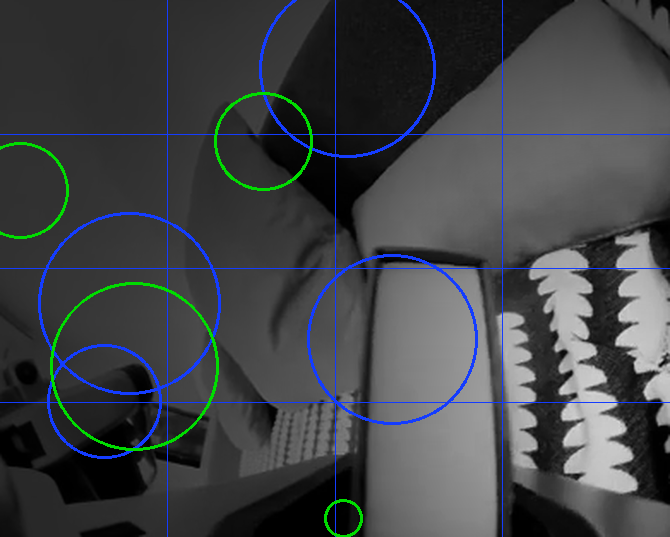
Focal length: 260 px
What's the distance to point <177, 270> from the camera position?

Around 74.5 cm

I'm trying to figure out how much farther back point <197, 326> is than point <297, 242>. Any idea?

Around 66.1 cm

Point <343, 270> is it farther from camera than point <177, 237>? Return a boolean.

False

